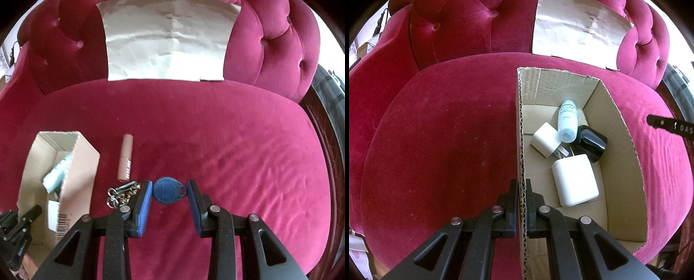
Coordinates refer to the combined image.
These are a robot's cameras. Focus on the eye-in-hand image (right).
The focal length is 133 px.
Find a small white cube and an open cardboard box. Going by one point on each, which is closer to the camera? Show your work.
Small white cube: pixel (546, 142), depth ≈ 13.8 cm
Open cardboard box: pixel (521, 129), depth ≈ 9.8 cm
Compare the depths: 9.8 < 13.8
Closer: open cardboard box
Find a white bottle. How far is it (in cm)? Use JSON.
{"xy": [567, 122], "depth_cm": 13.1}
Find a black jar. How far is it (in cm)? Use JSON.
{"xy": [591, 143], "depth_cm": 13.7}
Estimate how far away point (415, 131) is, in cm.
17.2
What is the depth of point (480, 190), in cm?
13.9
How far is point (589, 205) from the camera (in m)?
0.133
